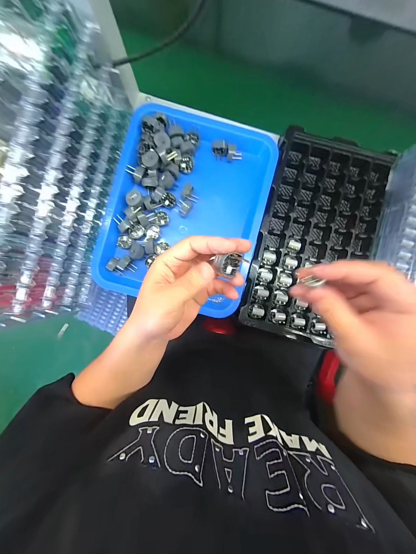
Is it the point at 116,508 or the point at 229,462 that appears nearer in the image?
the point at 116,508

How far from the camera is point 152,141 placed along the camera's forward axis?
36.1cm

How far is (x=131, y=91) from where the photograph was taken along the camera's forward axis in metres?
0.374

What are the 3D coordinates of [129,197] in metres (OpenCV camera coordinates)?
(-0.133, -0.135, 0.355)

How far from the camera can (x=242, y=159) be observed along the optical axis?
0.393m

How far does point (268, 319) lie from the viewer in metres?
0.369

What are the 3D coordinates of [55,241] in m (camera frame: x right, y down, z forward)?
(-0.202, -0.047, 0.277)

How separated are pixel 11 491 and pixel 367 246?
0.549 m

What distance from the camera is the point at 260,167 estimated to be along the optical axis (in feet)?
1.271

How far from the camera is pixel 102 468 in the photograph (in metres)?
0.191

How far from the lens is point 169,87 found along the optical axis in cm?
110.7

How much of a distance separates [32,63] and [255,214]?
31.4 centimetres

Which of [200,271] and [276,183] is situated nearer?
[200,271]

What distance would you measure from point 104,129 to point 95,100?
0.112 feet

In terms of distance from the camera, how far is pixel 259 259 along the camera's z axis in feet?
1.192

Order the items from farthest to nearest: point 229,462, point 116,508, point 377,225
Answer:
point 377,225
point 229,462
point 116,508

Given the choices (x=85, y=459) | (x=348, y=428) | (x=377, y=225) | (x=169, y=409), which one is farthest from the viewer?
(x=377, y=225)

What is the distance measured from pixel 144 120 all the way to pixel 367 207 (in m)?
0.429

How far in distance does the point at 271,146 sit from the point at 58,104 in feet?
1.005

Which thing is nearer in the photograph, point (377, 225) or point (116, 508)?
point (116, 508)

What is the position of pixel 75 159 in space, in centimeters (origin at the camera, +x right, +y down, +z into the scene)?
(-17.6, -15.6, 27.8)

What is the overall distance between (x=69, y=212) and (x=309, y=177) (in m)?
0.412

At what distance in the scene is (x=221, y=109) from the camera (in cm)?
136.7
